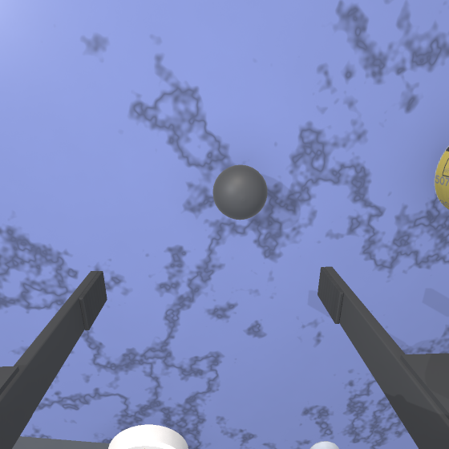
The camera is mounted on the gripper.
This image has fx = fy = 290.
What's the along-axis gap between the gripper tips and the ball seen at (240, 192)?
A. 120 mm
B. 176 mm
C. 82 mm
C. 82 mm

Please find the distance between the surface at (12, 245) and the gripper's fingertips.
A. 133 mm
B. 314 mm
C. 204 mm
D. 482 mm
C. 204 mm

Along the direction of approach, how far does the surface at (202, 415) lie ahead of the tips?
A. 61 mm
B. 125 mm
B. 125 mm

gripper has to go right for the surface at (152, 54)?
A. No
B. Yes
A. No

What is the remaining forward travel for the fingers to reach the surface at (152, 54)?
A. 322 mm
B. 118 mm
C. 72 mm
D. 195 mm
B. 118 mm

